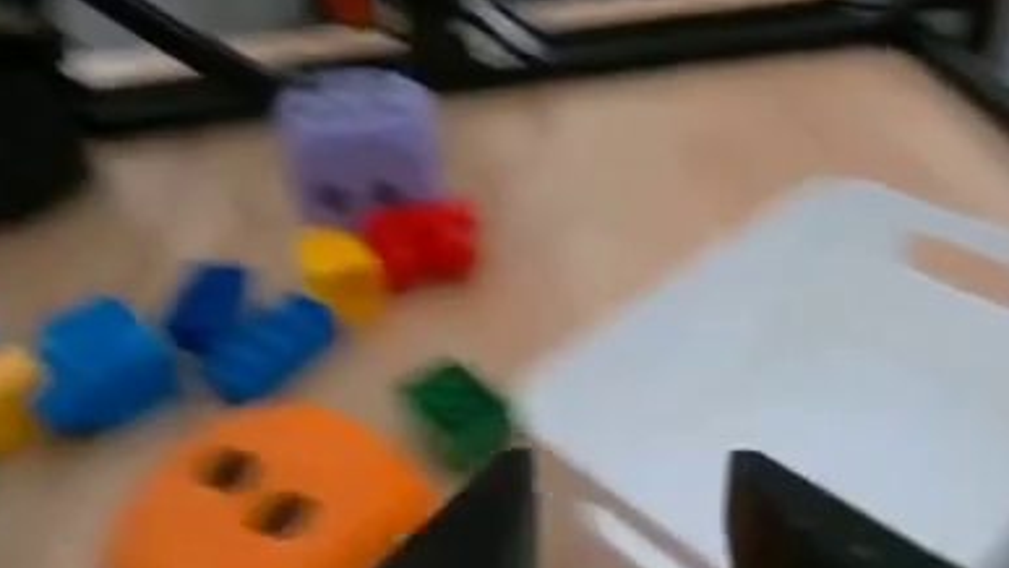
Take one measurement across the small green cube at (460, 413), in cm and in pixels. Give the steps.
Actual size ≈ 3.5 cm
Edge pixels: (423, 433), (498, 395)
Size in the image = √((498 − 423)² + (433 − 395)²) = 84 px
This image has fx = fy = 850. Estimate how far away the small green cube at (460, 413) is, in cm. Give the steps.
Depth = focal length × actual size / size in the image = 850 × 3.5 / 84 = 35.4 cm
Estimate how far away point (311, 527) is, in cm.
23.6
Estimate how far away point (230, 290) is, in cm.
42.9
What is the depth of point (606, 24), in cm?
70.3
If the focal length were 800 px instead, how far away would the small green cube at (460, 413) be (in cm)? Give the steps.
Depth = focal length × actual size / size in the image = 800 × 3.5 / 84 = 33.3 cm
